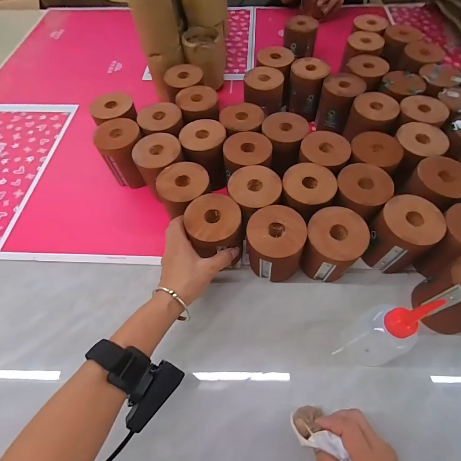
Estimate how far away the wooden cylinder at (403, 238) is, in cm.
41.2
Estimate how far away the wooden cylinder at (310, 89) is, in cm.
59.9
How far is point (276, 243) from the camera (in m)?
0.371
